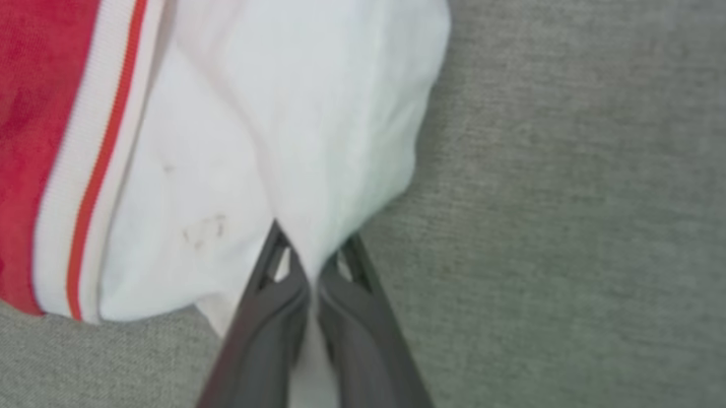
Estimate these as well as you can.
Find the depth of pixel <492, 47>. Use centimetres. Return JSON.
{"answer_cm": 11.6}
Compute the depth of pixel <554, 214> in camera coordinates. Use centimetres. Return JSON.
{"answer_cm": 11.7}
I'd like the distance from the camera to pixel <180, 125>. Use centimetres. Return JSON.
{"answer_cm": 12.1}
